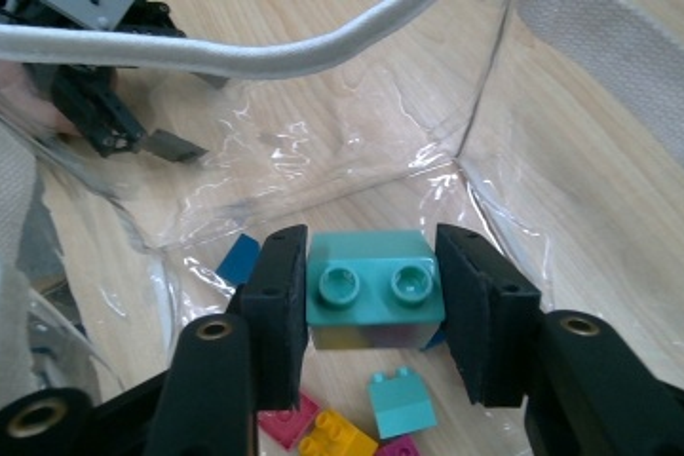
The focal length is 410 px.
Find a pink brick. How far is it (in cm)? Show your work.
Position in the image: (285, 422)
Edge pixels: (271, 435), (308, 398)
Span in the image = sqrt((308 - 271)**2 + (435 - 398)**2) = 52 px
Actual span ~ 3.1 cm
Depth = focal length * actual span / span in the image = 410 * 3.1 / 52 = 24.4 cm
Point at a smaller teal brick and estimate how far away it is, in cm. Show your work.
Position in the image: (401, 401)
Edge pixels: (373, 408), (430, 394)
Span in the image = sqrt((430 - 373)**2 + (408 - 394)**2) = 59 px
Actual span ~ 3.3 cm
Depth = focal length * actual span / span in the image = 410 * 3.3 / 59 = 22.9 cm
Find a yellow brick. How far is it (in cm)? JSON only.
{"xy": [337, 436], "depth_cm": 22.2}
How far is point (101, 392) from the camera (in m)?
0.27
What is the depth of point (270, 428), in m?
0.24
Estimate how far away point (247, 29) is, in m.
0.38
